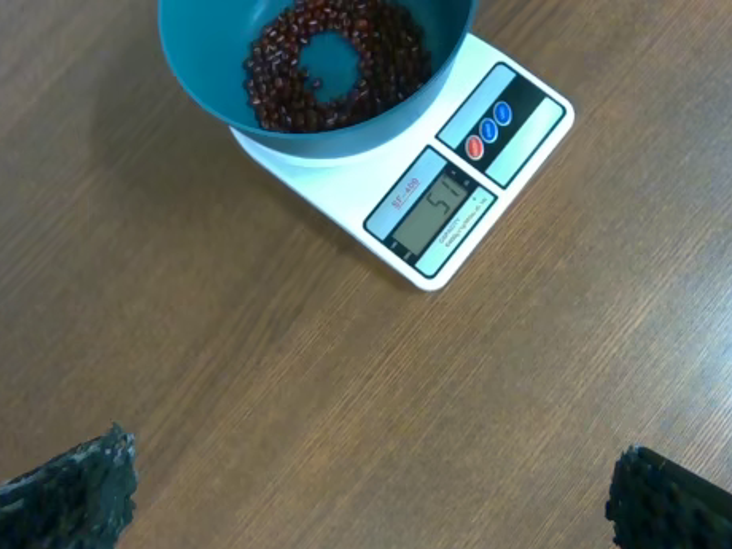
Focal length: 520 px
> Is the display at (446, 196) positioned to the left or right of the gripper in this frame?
Confirmed: right.
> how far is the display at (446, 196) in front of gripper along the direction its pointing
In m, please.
0.243 m from the fingertips.
